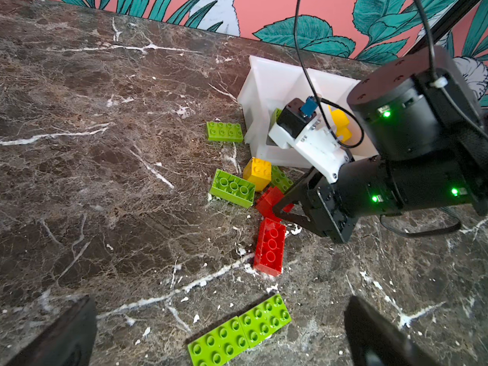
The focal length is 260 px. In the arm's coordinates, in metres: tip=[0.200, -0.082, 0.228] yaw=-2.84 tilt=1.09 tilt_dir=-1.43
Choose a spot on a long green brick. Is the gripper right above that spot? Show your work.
Long green brick: at (214, 349)
Spot straight below the gripper: (151, 338)
Error right in the picture ~ 0.066 m
Error up in the picture ~ -0.009 m
Picture right, in the arm's axes = (cos(yaw), sin(yaw)) = (cos(-2.84), sin(-2.84)) = (-0.955, -0.297)
Picture up, in the arm's axes = (-sin(yaw), cos(yaw)) = (0.297, -0.955)
Move = error right * picture right + error up * picture up = 0.066 * (-0.955, -0.297) + (-0.009) * (0.297, -0.955) = (-0.066, -0.011) m
Goal = tip + move = (0.200, -0.082) + (-0.066, -0.011) = (0.134, -0.093) m
Length of the move = sqrt((-0.066)**2 + (-0.011)**2) = 0.067 m
Lined up (within 0.02 m)? 0.067 >= 0.02, so no
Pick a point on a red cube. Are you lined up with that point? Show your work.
Red cube: at (271, 235)
Spot straight below the gripper: (151, 338)
Error right in the picture ~ 0.148 m
Error up in the picture ~ 0.115 m
Picture right, in the arm's axes = (cos(yaw), sin(yaw)) = (cos(-2.84), sin(-2.84)) = (-0.955, -0.297)
Picture up, in the arm's axes = (-sin(yaw), cos(yaw)) = (0.297, -0.955)
Move = error right * picture right + error up * picture up = 0.148 * (-0.955, -0.297) + 0.115 * (0.297, -0.955) = (-0.107, -0.154) m
Goal = tip + move = (0.200, -0.082) + (-0.107, -0.154) = (0.093, -0.236) m
Length of the move = sqrt((-0.107)**2 + (-0.154)**2) = 0.188 m
Lined up (within 0.02 m)? 0.188 >= 0.02, so no
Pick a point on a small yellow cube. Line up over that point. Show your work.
Small yellow cube: at (256, 174)
Spot straight below the gripper: (151, 338)
Error right in the picture ~ 0.121 m
Error up in the picture ~ 0.191 m
Picture right, in the arm's axes = (cos(yaw), sin(yaw)) = (cos(-2.84), sin(-2.84)) = (-0.955, -0.297)
Picture up, in the arm's axes = (-sin(yaw), cos(yaw)) = (0.297, -0.955)
Move = error right * picture right + error up * picture up = 0.121 * (-0.955, -0.297) + 0.191 * (0.297, -0.955) = (-0.059, -0.218) m
Goal = tip + move = (0.200, -0.082) + (-0.059, -0.218) = (0.141, -0.300) m
Length of the move = sqrt((-0.059)**2 + (-0.218)**2) = 0.226 m
Lined up before the move (within 0.02 m)? 0.226 >= 0.02, so no
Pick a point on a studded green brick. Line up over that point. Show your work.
Studded green brick: at (231, 188)
Spot straight below the gripper: (151, 338)
Error right in the picture ~ 0.089 m
Error up in the picture ~ 0.176 m
Picture right, in the arm's axes = (cos(yaw), sin(yaw)) = (cos(-2.84), sin(-2.84)) = (-0.955, -0.297)
Picture up, in the arm's axes = (-sin(yaw), cos(yaw)) = (0.297, -0.955)
Move = error right * picture right + error up * picture up = 0.089 * (-0.955, -0.297) + 0.176 * (0.297, -0.955) = (-0.033, -0.195) m
Goal = tip + move = (0.200, -0.082) + (-0.033, -0.195) = (0.167, -0.277) m
Length of the move = sqrt((-0.033)**2 + (-0.195)**2) = 0.198 m
Lined up before the move (within 0.02 m)? 0.198 >= 0.02, so no
